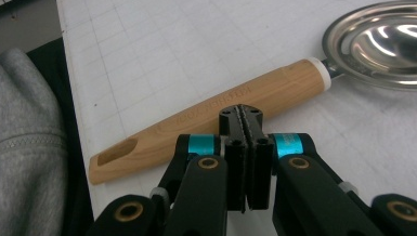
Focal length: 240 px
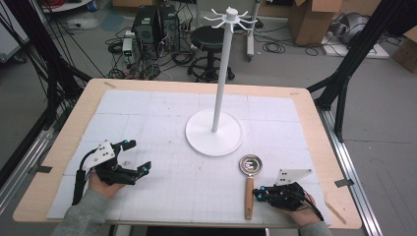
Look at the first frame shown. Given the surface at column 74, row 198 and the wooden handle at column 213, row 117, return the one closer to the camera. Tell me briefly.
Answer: The wooden handle at column 213, row 117 is nearer.
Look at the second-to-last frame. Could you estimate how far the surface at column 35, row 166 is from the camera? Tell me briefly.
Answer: The surface at column 35, row 166 sits about 0.192 m away.
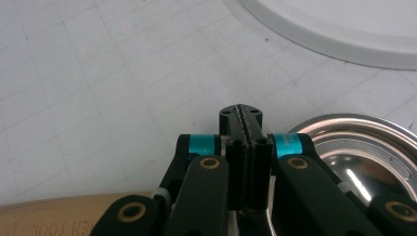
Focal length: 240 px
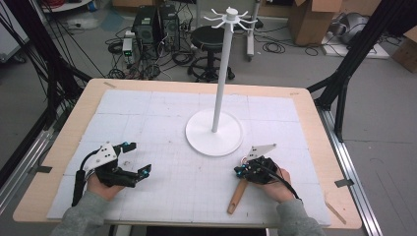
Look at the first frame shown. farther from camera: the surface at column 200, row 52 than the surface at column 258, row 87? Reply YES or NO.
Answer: YES
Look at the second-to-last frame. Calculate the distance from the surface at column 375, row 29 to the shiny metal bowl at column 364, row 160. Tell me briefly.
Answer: Close to 0.067 m.
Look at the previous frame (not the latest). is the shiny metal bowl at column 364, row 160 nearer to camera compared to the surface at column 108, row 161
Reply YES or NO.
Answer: YES
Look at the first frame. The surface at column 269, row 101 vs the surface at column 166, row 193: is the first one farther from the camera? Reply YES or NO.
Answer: YES
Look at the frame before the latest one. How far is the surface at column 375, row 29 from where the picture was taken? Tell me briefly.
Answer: Its depth is about 0.111 m.
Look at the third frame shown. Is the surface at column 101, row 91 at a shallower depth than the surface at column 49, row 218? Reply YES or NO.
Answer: NO
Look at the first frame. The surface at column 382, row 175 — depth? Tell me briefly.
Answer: It's roughly 0.093 m from the lens.
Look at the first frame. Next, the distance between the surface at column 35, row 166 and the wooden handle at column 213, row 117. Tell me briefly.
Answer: Roughly 0.173 m in a straight line.
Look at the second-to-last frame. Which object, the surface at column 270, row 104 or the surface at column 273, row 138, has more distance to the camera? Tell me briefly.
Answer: My answer is the surface at column 270, row 104.
